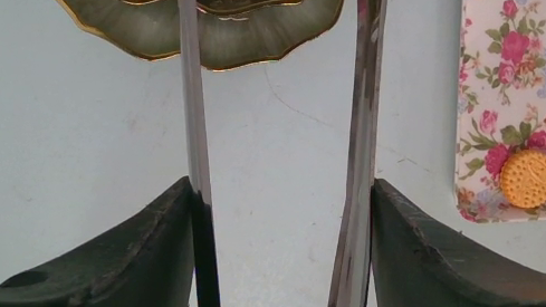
Viewed in portrait after a clockwise quarter-turn, does the orange biscuit @ x=528, y=172 lie toward the bottom or top?
[A] top
[B] bottom
-> B
If I poke the orange biscuit @ x=528, y=172 on its right side, will it slide toward the centre of the photo?
[A] yes
[B] no
-> A
